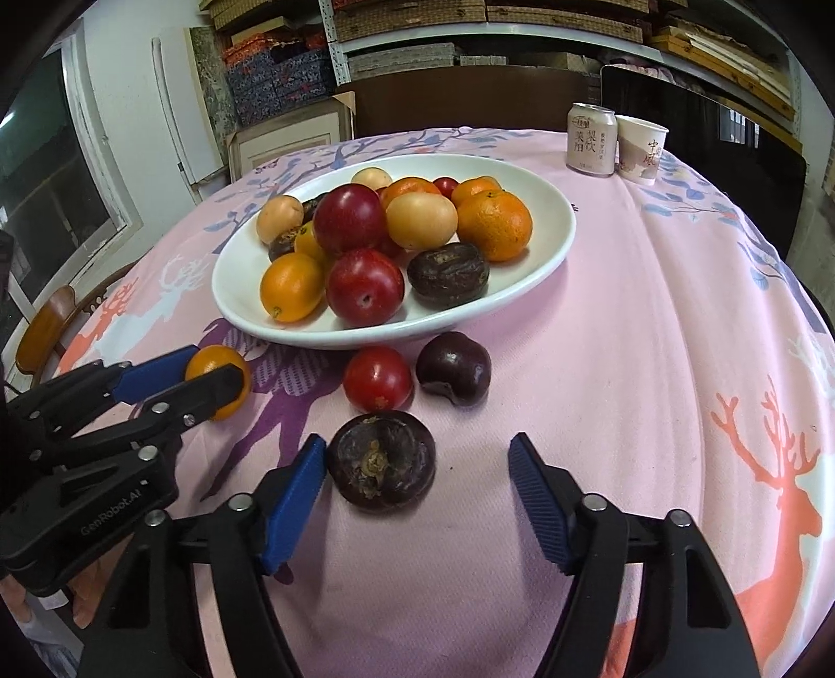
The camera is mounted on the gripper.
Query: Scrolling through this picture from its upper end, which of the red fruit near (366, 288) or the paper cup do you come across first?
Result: The paper cup.
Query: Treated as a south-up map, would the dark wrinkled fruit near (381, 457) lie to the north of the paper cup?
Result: Yes.
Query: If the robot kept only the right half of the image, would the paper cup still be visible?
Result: Yes.
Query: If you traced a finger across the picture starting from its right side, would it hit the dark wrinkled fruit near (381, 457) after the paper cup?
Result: Yes.
